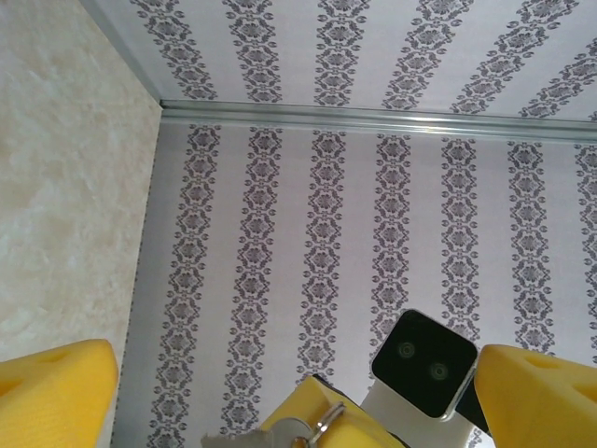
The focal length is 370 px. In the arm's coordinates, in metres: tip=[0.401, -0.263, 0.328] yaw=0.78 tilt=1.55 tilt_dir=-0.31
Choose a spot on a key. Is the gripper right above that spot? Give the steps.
Key: at (281, 432)
Spot straight below the gripper: left of the image
Gap right in the image ~ -0.026 m, ignoring height (the point only appears right of the landing spot because of the viewpoint)
Gap up in the image ~ -0.012 m
Image right, in the arm's axes = (cos(yaw), sin(yaw)) = (cos(0.78), sin(0.78)) = (0.711, 0.703)
Image up, in the arm's axes = (-sin(yaw), cos(yaw)) = (-0.703, 0.711)
Move = gap right * image right + gap up * image up = -0.026 * (0.711, 0.703) + (-0.012) * (-0.703, 0.711) = (-0.010, -0.027) m
Goal = tip + move = (0.401, -0.263) + (-0.010, -0.027) = (0.391, -0.290) m
Distance to move = sqrt((-0.010)**2 + (-0.027)**2) = 0.029 m
Lined up (within 0.02 m)? 0.029 >= 0.02, so no
